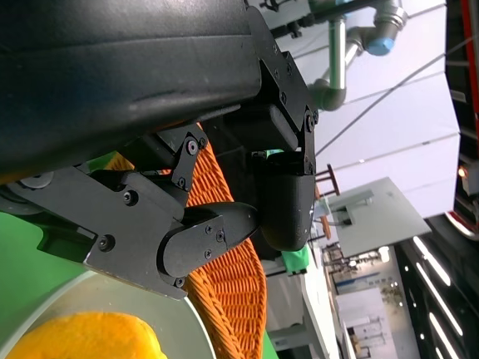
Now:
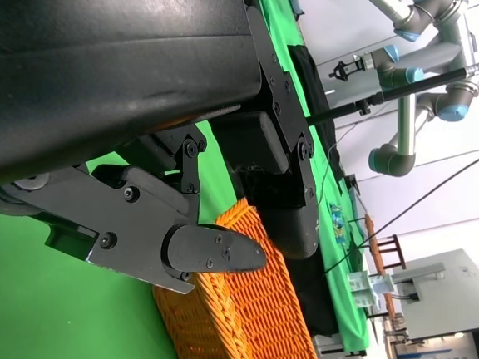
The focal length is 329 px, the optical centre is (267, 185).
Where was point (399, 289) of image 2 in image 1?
[334, 217]
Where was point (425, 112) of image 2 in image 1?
[355, 46]
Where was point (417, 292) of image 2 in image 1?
[350, 218]
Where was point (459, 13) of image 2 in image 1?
out of view
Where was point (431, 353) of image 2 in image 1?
[362, 278]
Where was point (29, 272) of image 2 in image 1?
out of view
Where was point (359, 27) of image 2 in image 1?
out of view
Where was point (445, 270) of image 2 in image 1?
[373, 196]
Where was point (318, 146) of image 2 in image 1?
hidden
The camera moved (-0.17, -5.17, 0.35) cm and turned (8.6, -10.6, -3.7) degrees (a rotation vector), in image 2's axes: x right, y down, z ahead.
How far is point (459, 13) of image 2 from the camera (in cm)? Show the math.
In image 1: out of view, so can't triangulate
Depth by eye ≈ 135.5 cm
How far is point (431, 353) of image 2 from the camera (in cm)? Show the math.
In image 1: (362, 278)
Lens distortion: small
With the camera's turn undone = (362, 278) rotated by (-8.6, 10.6, 3.7) degrees = (432, 353)
Disparity in x = 432 - 431 = 1 px, too small to triangulate
Depth by eye ≈ 468.2 cm
